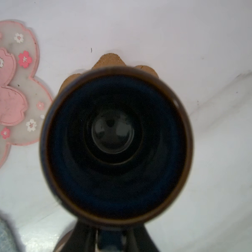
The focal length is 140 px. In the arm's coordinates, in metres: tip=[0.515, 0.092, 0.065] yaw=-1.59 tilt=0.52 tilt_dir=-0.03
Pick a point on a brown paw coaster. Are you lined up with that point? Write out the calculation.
Brown paw coaster: at (109, 60)
Going straight down, the gripper lands at: (106, 199)
Offset right in the image ≈ 0.003 m
Offset up in the image ≈ 0.107 m
Image right, in the arm's axes = (cos(yaw), sin(yaw)) = (cos(-1.59), sin(-1.59)) = (-0.019, -1.000)
Image up, in the arm's axes = (-sin(yaw), cos(yaw)) = (1.000, -0.019)
Move = offset right * image right + offset up * image up = 0.003 * (-0.019, -1.000) + 0.107 * (1.000, -0.019) = (0.107, -0.005) m
New position = tip + move = (0.515, 0.092) + (0.107, -0.005) = (0.622, 0.087) m
Length of the move = sqrt(0.107^2 + (-0.005)^2) = 0.107 m
Lined up (within 0.02 m)? 0.107 >= 0.02, so no
